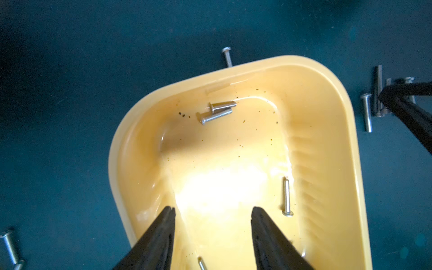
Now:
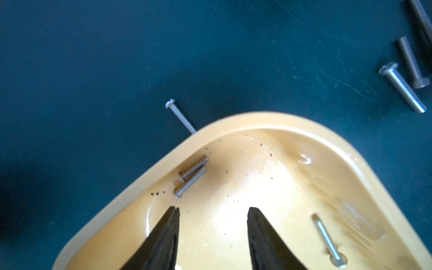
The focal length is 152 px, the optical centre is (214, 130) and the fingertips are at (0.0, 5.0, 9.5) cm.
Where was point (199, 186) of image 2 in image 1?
[219, 123]
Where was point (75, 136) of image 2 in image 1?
[129, 34]
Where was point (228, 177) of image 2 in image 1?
[243, 126]
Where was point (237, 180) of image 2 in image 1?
[248, 131]
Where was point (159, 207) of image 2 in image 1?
[178, 130]
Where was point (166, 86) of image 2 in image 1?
[226, 36]
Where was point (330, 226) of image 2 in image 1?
[294, 188]
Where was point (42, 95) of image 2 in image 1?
out of view
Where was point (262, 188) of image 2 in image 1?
[262, 144]
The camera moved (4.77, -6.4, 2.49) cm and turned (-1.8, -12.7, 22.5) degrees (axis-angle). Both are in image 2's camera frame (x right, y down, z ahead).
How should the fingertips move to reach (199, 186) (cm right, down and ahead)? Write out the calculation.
In image 1: (219, 123)
Lens distortion: small
Without the rotation = (219, 123) rotated by (1.8, 12.7, -22.5) degrees = (249, 110)
Parallax in y = 110 - 186 = -76 px
Pixels from centre = 110 - 130 = -20 px
Depth = (focal length · move down - pixels from centre · move ahead) / parallax = (152 · (-6.4) - (-20) · 2.49) / (-76) = (-972.8 - (-49.8)) / (-76) = -923 / (-76) = 12.1 cm
Right of the camera ≈ -1.1 cm
Down from the camera ≈ 4.1 cm
Offset = (right, down, depth) - fingertips = (-1.1, 4.1, 12.1) - (0.0, 5.0, 9.5) = (-1.1, -0.9, 2.6) cm
Would the fingertips close on that exact spot? no
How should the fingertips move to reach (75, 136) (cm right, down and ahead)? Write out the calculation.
In image 1: (129, 34)
Lens distortion: small, but non-square pixels can throw off triangulation
Depth by eye ≈ 13.1 cm
Right of the camera = (x - centre x) · depth / focal length = (75 - 214) · 13.1 / 152 = -12.0 cm
Down from the camera = (y - centre y) · depth / focal length = (136 - 130) · 13.1 / 152 = 0.5 cm
Offset = (right, down, depth) - fingertips = (-12.0, 0.5, 13.1) - (0.0, 5.0, 9.5) = (-12.0, -4.5, 3.6) cm
Would the fingertips close on that exact spot? no
